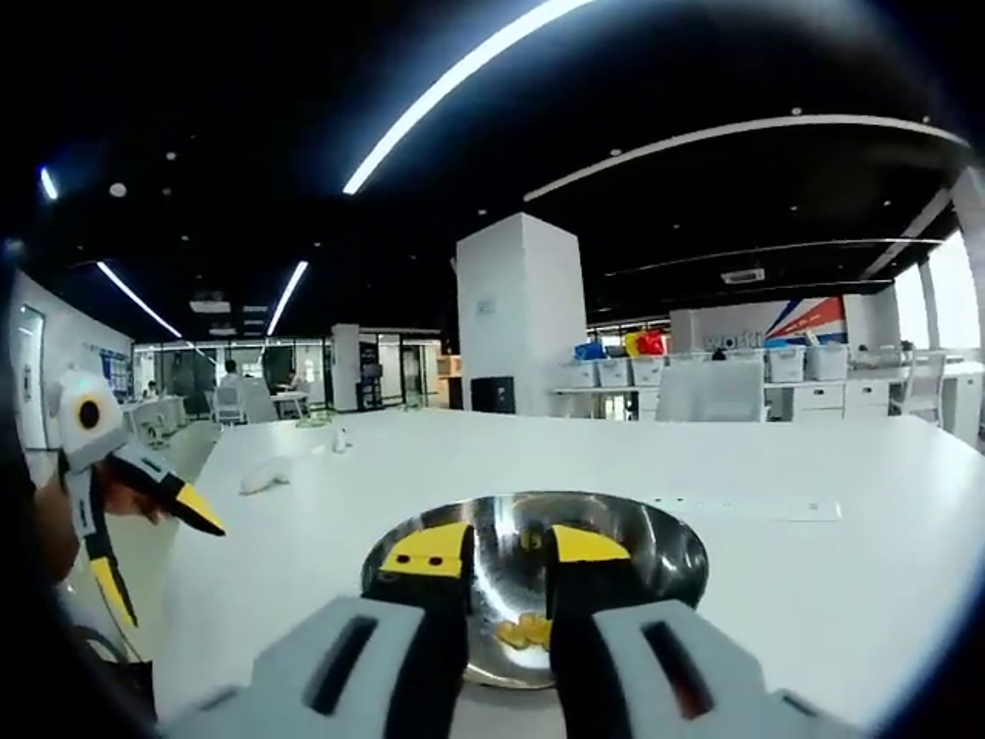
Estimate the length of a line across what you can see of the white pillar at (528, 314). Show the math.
Actual size ≈ 139.5 cm
Edges: (459, 314), (584, 314)
Apparent size = 584 - 459 = 125 px
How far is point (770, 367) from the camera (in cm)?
159.6
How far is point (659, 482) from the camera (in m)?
0.464
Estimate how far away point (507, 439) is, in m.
0.906
